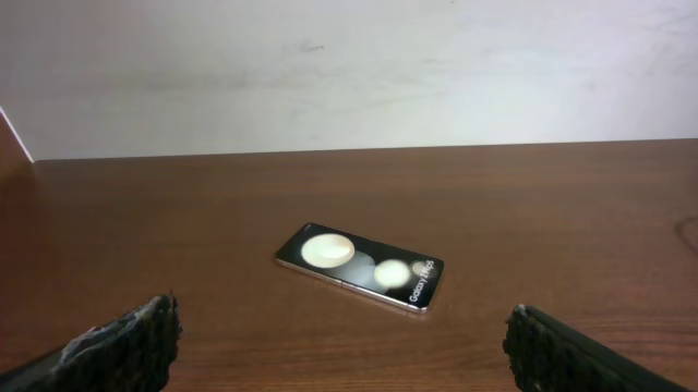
[request] How big is the phone located at (378, 270) along its longest side? Reply in plain English.
[reply] Probably 165 mm.
[request] I want to know how far the phone located at (378, 270) is from the camera. Reply in plain English.
[reply] 349 mm from the camera.
